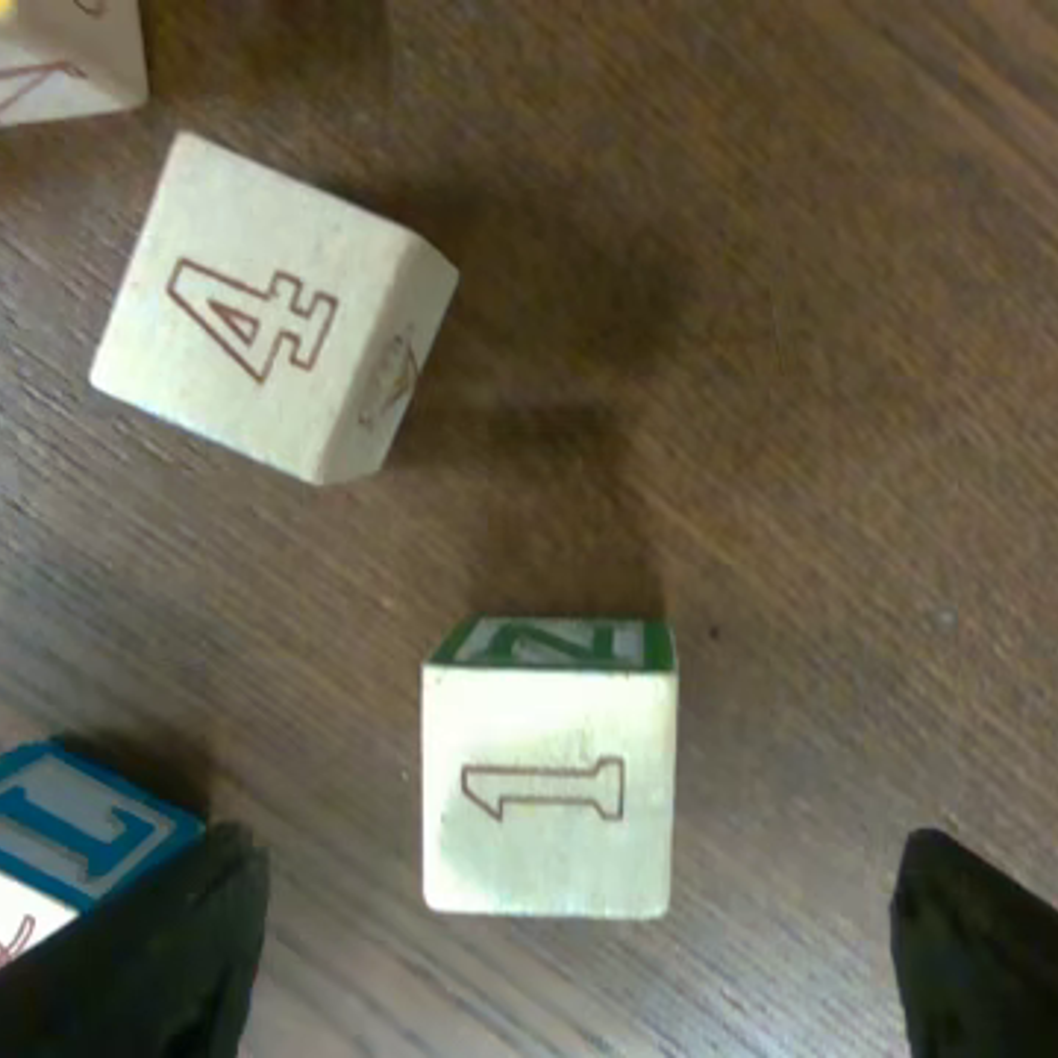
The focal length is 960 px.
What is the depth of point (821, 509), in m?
0.136
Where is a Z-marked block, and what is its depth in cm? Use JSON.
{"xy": [553, 692], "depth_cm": 10.9}
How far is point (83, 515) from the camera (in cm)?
14.0
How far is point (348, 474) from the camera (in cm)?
11.9
